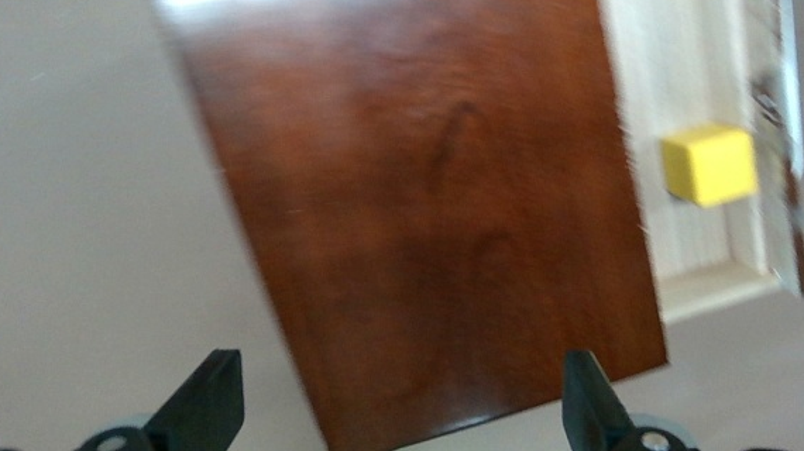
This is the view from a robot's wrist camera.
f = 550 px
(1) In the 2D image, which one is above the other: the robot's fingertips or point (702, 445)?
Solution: The robot's fingertips appear above point (702, 445) in the 2D image.
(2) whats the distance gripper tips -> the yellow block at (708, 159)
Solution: 338 millimetres, roughly.
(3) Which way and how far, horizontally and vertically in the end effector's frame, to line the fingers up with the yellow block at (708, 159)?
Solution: The gripper should go 217 millimetres to the right and 44 millimetres up.
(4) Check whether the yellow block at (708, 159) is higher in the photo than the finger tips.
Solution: Yes.
